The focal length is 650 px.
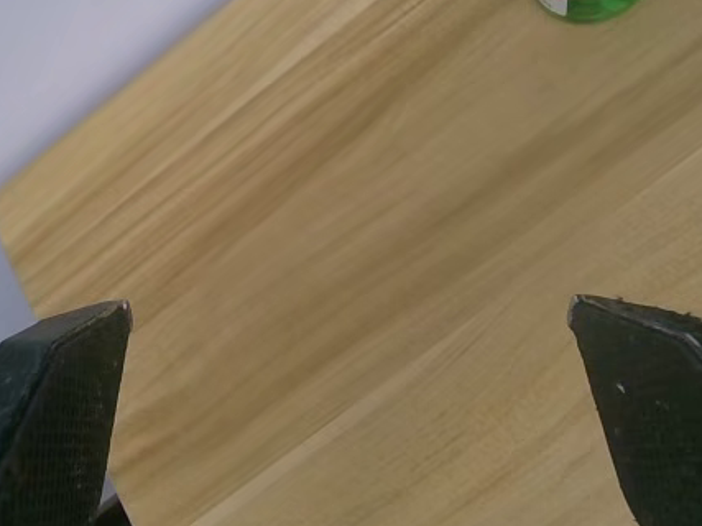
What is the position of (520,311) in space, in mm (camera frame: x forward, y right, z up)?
(261, 66, -19)

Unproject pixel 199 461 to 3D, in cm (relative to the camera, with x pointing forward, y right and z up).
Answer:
(28.8, -6.9, -9.0)

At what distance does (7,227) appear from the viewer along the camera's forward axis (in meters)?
0.35

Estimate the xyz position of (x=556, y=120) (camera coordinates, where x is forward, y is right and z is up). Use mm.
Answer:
(277, 85, 59)

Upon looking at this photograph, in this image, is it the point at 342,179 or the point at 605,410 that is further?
the point at 342,179

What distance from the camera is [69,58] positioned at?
11.77 inches

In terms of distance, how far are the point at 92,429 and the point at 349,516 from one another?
200 millimetres

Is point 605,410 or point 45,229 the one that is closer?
point 605,410

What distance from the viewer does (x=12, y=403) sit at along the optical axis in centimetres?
6.4

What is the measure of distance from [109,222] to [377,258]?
15.2 cm

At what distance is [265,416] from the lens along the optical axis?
284 millimetres

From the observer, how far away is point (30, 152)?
0.33m

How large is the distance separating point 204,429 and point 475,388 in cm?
12.3

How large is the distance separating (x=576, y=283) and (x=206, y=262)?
6.61 inches

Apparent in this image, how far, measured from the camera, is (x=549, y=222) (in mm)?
267

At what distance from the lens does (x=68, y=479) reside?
2.81 inches

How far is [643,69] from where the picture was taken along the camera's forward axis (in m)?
0.27

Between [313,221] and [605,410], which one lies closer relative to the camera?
[605,410]

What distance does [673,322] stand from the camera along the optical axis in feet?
0.27

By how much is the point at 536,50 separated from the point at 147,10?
0.595ft

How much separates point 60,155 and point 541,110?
25.2 centimetres
